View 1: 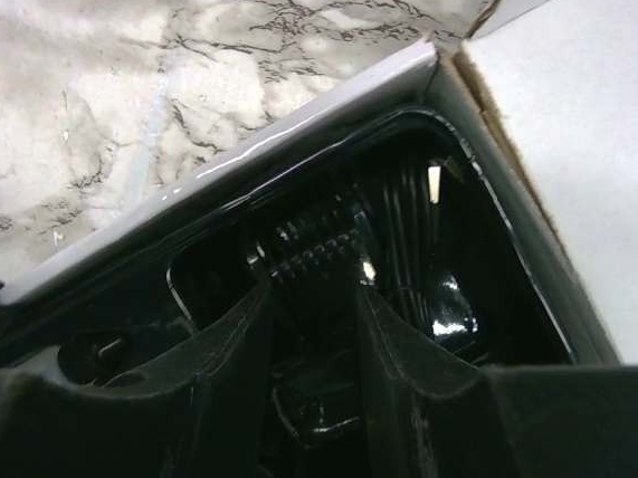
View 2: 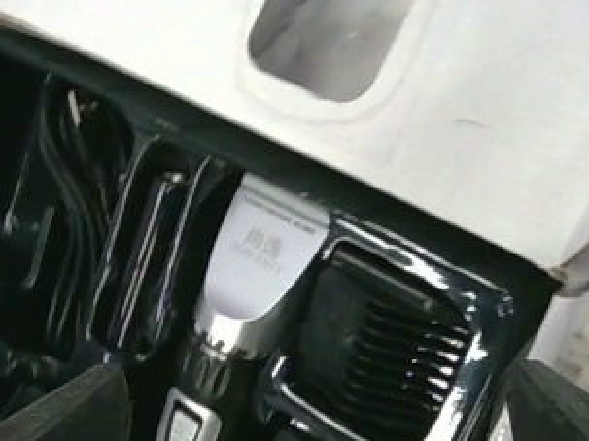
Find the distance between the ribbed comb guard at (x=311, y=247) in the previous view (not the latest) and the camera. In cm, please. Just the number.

15.0

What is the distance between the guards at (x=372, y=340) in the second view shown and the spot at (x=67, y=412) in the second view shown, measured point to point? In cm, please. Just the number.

12.6

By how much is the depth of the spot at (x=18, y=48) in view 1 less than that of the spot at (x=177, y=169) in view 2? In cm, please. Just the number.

8.1

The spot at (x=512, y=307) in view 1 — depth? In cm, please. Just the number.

14.2

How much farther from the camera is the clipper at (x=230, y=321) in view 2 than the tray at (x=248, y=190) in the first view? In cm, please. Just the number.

10.7

